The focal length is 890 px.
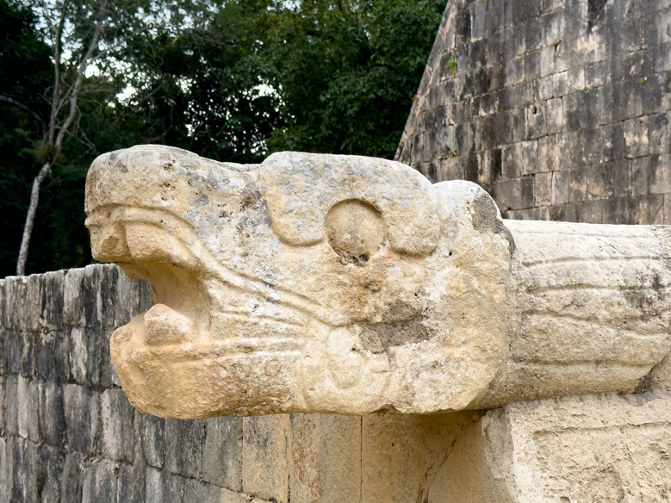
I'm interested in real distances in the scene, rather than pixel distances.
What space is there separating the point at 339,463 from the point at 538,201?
623cm

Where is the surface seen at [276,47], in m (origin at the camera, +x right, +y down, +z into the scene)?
(-1.34, -4.59, 20.04)

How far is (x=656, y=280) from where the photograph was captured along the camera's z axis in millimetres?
2074

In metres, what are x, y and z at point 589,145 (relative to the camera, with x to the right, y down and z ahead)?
(2.27, -0.95, 7.84)

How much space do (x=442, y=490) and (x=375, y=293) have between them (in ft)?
1.99

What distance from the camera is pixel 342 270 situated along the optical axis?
5.65ft

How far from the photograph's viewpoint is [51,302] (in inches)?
203

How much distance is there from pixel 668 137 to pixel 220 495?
5152 millimetres

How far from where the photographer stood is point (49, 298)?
16.9ft

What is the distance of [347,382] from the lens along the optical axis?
1723 mm

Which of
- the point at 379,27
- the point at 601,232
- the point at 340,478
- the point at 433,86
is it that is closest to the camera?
the point at 601,232

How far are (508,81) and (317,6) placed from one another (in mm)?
12303

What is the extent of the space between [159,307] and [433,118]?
830 cm

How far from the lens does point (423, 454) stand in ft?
7.10

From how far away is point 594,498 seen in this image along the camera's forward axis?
6.39 feet

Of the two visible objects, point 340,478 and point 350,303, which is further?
point 340,478

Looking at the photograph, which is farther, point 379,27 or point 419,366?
point 379,27

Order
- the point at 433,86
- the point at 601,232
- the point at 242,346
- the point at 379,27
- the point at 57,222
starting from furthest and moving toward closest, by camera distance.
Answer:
the point at 57,222
the point at 379,27
the point at 433,86
the point at 601,232
the point at 242,346

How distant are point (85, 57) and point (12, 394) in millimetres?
15075

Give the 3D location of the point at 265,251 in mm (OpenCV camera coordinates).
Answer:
(-130, 1, 1668)

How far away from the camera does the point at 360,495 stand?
2.46 meters

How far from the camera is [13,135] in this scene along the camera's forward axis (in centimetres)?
2079

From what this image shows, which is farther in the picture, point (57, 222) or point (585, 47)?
point (57, 222)
